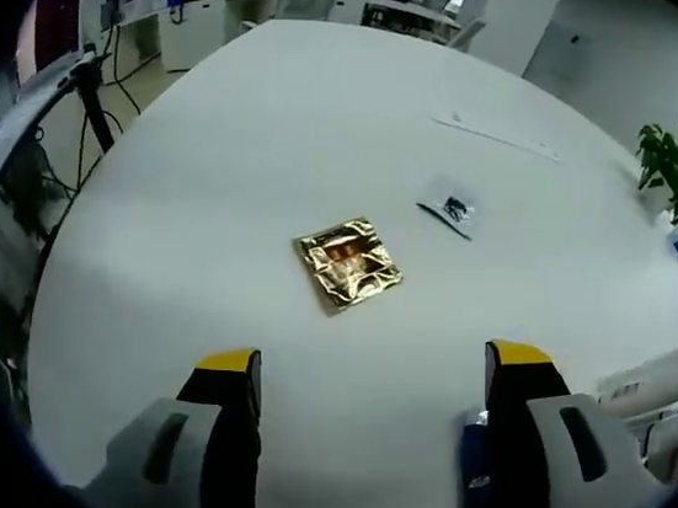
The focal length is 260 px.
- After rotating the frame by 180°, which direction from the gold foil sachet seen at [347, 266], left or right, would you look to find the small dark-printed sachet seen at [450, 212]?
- Left.
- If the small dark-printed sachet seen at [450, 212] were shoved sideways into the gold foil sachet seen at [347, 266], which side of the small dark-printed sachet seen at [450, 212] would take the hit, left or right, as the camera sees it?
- Left.
